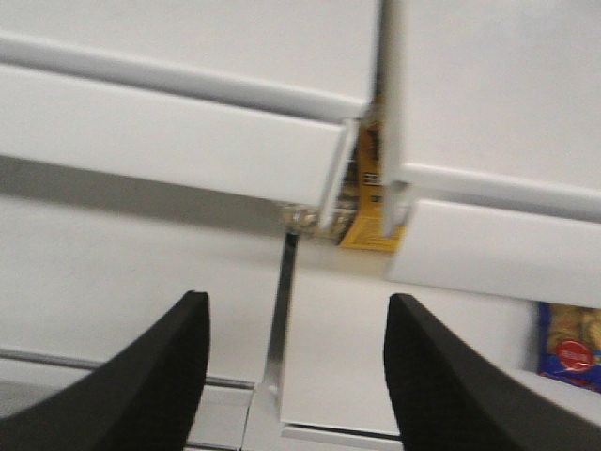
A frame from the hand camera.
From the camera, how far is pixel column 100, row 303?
Approximately 0.399 metres
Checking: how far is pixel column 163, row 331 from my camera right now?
Approximately 0.094 metres
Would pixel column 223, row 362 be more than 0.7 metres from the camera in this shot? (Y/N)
N
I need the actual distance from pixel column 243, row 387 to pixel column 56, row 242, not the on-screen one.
Approximately 0.214 metres
